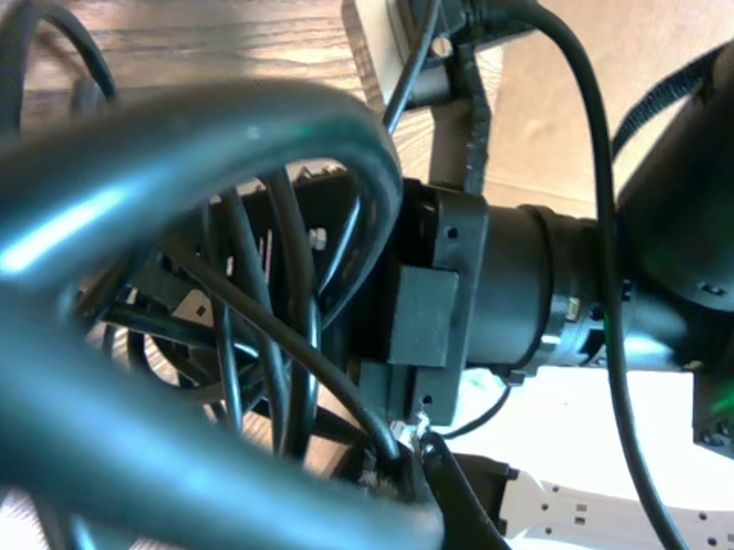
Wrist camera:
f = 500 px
**How far off is the point at (399, 142) from whoever took this picture? A rough figure will do. Write numbers in words.**
forty centimetres

**How far off is the point at (520, 93) from whoever took this picture? A rough figure will do. Write numbers in words.**
seventy-seven centimetres

**How far off is the point at (725, 446) from whoever took this picture? A rough figure will do. Write numbers in words.**
sixteen centimetres

**How far off is the point at (554, 507) from whoever took this picture? A rough figure will do. Write numbers in words.**
thirty-nine centimetres

**How far off is the point at (554, 84) from whoever took this picture? A rough figure will do. Write numbers in words.**
seventy-four centimetres

**How far off is the point at (641, 69) from whoever took this picture? A rough figure will do. Write numbers in words.**
seventy centimetres

**Measure the straight-line distance from the point at (554, 507) to the point at (399, 142). A rough figure will do. Write numbers in words.**
thirty-two centimetres

**Let me know whether the point at (280, 307) is farther from the camera than 22 centimetres. True or false?**
false

